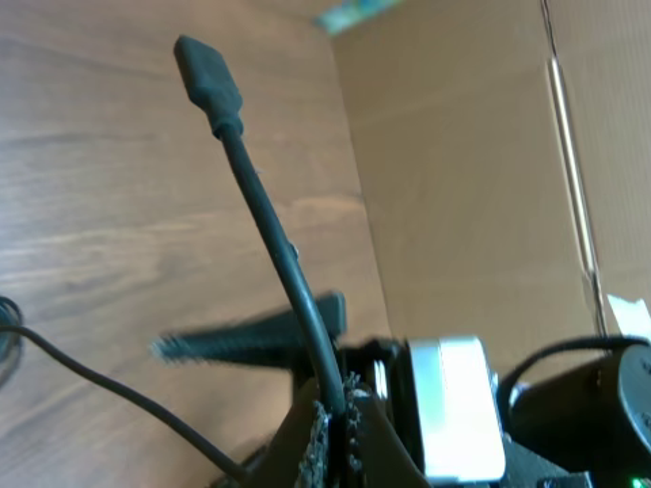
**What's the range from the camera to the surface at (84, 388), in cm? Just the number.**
50.3

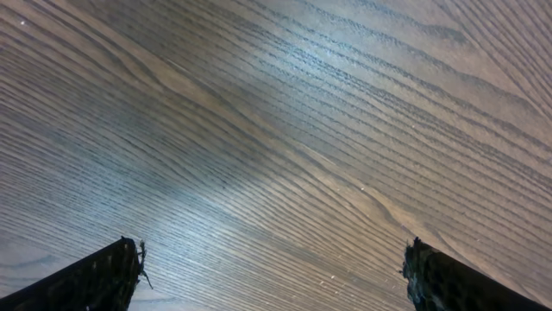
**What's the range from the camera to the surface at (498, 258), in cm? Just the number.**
26.8

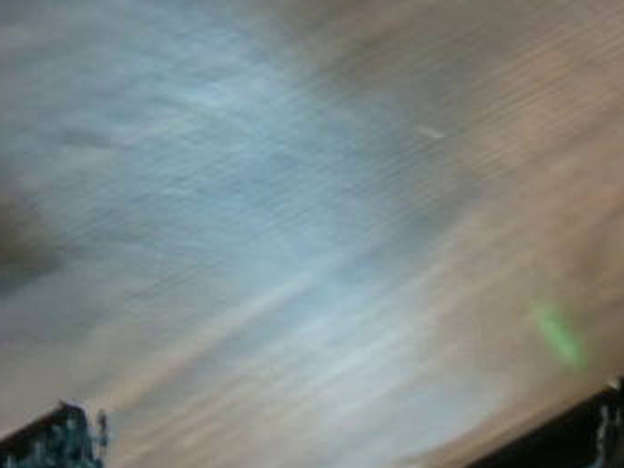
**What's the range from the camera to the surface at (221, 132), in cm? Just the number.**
9.7

